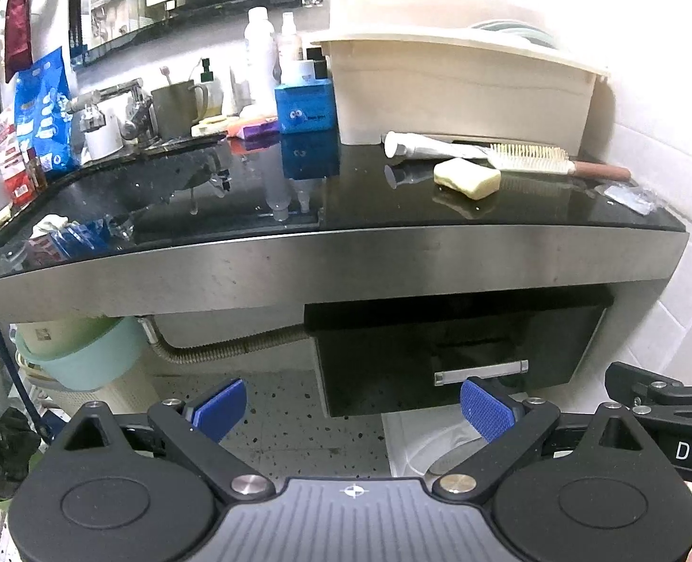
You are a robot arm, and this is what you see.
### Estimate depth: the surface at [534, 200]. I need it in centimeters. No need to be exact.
It's 30 centimeters away.

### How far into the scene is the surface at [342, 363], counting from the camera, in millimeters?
Roughly 454 millimeters from the viewpoint.

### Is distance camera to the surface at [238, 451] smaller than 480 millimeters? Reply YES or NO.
NO

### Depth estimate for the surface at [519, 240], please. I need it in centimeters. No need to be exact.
28 centimeters or so.

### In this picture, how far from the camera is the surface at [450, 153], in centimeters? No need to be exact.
It's about 38 centimeters away.

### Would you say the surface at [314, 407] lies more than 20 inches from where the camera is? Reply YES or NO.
YES

